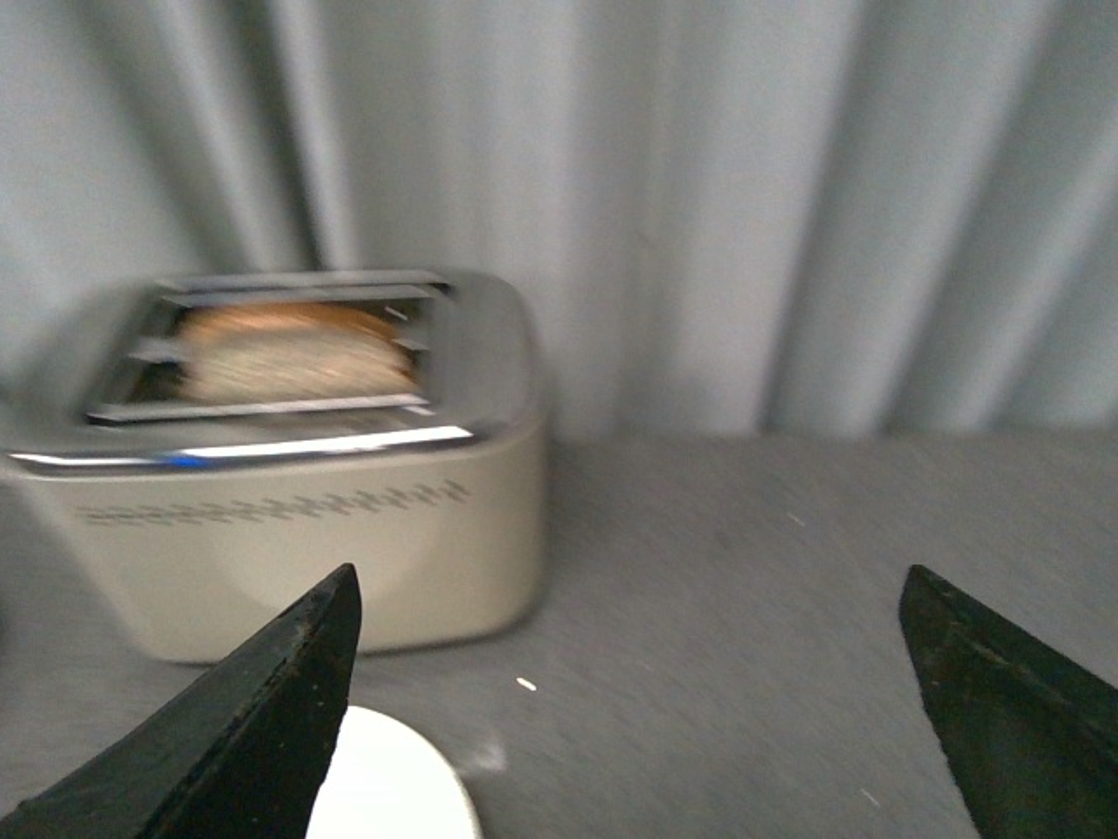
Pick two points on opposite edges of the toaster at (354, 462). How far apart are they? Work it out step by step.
Real size ≈ 23.0 cm
Edges: (17, 477), (543, 455)
Size in pixels = √((543 - 17)² + (477 - 455)²) = 526 px
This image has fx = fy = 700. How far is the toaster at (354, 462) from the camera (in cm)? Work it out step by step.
Distance from the camera = focal length · real size / size in pixels = 700 · 23.0 / 526 = 30.6 cm
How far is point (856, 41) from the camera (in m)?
0.39
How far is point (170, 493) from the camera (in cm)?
30.1
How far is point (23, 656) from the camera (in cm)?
41.5
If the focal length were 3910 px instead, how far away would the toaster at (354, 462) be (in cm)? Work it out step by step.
Distance from the camera = focal length · real size / size in pixels = 3910 · 23.0 / 526 = 171.0 cm
